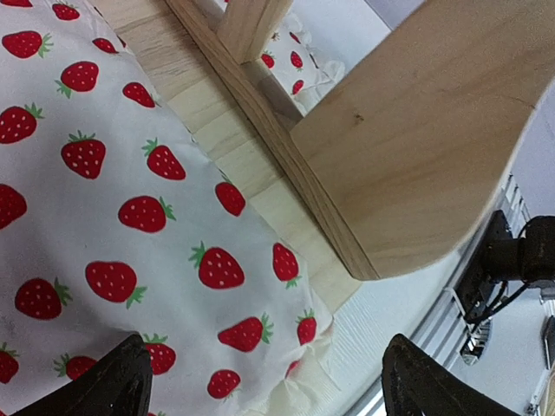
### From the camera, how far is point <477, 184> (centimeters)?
About 8.2 centimeters.

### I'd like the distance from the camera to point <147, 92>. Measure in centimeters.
About 12.2 centimeters.

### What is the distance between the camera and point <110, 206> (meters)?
About 0.098 meters.

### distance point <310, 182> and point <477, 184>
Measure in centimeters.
About 9.1 centimeters.

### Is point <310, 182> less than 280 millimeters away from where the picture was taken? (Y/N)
Y.

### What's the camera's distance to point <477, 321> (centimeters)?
About 32.4 centimeters.

